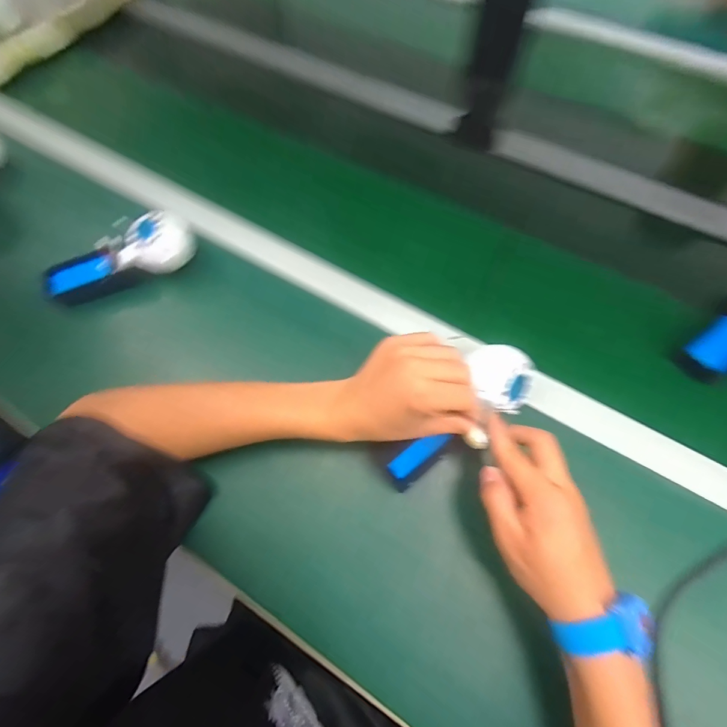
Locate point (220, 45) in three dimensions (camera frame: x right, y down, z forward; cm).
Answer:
(-48.7, -108.5, 122.8)

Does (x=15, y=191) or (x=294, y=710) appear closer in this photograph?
(x=294, y=710)

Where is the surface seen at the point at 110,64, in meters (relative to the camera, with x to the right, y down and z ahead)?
(-0.608, -0.718, 0.864)

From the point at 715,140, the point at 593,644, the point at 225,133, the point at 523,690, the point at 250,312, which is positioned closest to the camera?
the point at 593,644

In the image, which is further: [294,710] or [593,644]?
[294,710]

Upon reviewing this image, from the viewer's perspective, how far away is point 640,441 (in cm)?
35.5

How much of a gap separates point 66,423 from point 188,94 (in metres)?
1.447

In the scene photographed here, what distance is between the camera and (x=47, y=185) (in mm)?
681

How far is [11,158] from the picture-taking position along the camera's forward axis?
567 millimetres

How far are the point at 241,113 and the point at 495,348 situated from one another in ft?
5.505

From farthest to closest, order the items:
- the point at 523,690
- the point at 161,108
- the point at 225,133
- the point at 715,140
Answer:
the point at 225,133 → the point at 161,108 → the point at 715,140 → the point at 523,690

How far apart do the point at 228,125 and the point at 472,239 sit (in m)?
1.249

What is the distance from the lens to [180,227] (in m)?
0.413

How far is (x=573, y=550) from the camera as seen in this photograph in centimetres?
25.0

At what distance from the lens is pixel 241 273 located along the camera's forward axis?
1.681 ft

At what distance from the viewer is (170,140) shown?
121.5 cm

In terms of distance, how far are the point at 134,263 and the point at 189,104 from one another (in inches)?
46.25

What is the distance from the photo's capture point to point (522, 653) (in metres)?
0.315

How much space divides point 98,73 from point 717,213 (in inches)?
49.54

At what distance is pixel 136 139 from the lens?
1.068 meters

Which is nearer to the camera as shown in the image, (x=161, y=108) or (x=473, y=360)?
(x=473, y=360)

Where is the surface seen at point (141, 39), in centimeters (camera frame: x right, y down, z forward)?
(-57.9, -84.5, 93.7)

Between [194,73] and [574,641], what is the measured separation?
169.9cm
